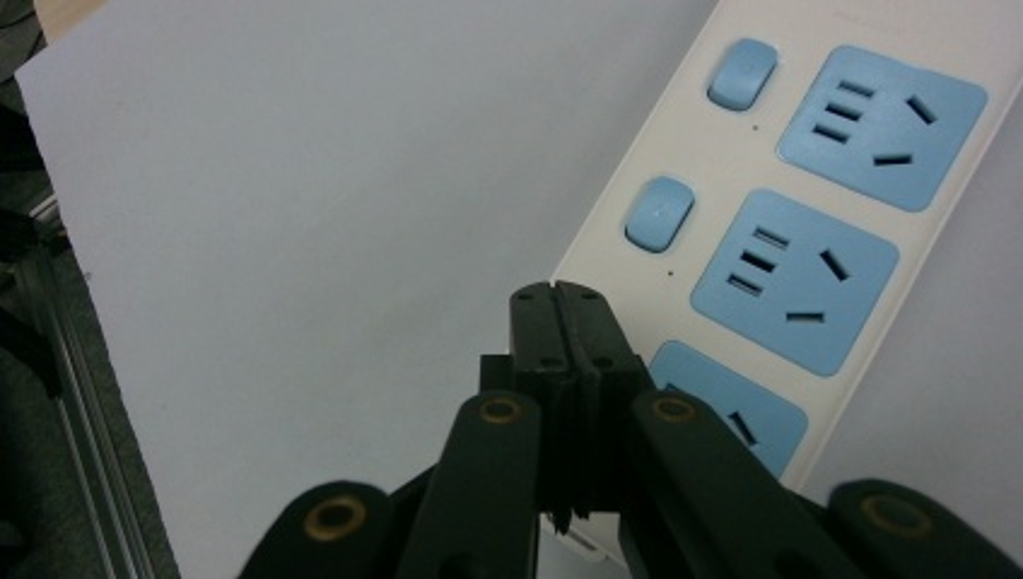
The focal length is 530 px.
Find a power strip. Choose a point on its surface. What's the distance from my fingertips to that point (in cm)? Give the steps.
Where the fingertips would meet: at (556, 324), depth ≈ 11.4 cm
Power strip: at (773, 211), depth ≈ 12.2 cm
Forward = object depth − fingertip depth = 12.2 − 11.4 = 0.8 cm
Right of the fingertips ≈ 5.2 cm
Down from the fingertips ≈ -2.6 cm
Straight-line distance = √(forward² + right² + down²) = √(0.8² + 5.2² + (-2.6)²) = 5.9 cm
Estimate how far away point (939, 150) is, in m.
0.116
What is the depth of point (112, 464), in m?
0.954
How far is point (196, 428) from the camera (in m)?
0.179
